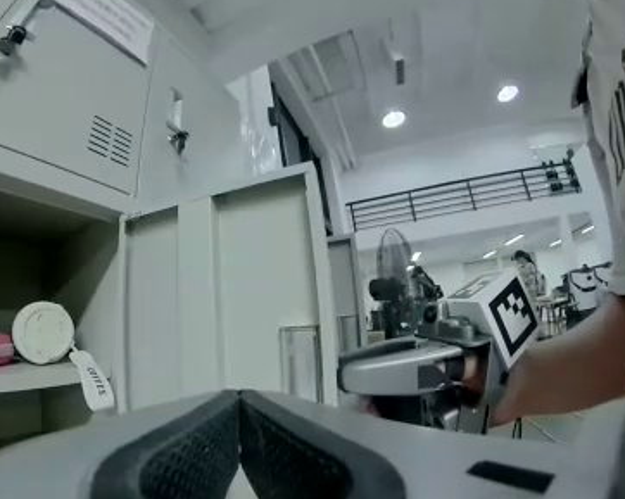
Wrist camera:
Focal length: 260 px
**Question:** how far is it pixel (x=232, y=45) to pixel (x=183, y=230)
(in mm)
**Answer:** 1538

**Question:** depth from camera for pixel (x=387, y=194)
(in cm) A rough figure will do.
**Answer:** 651

